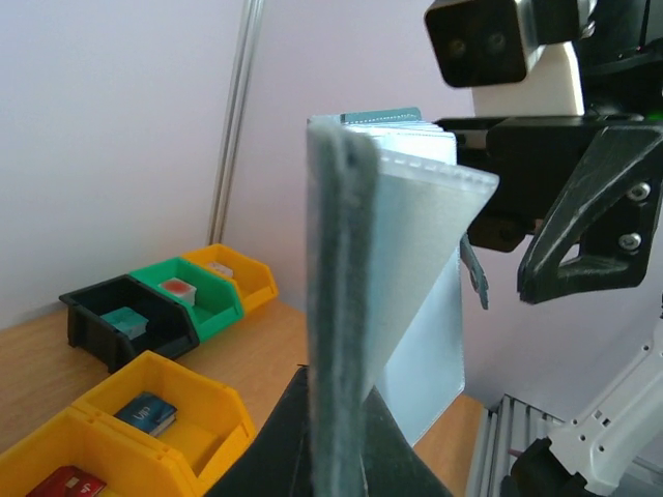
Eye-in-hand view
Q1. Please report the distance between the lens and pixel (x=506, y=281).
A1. ~730 millimeters

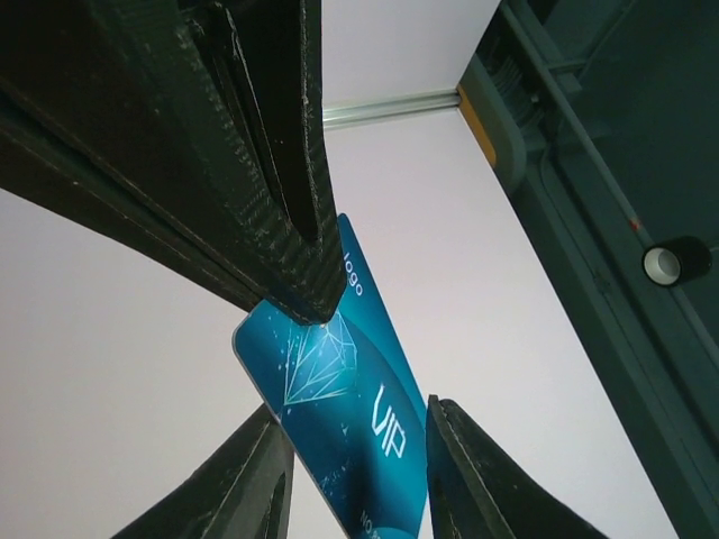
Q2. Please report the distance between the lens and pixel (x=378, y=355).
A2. ~114 millimeters

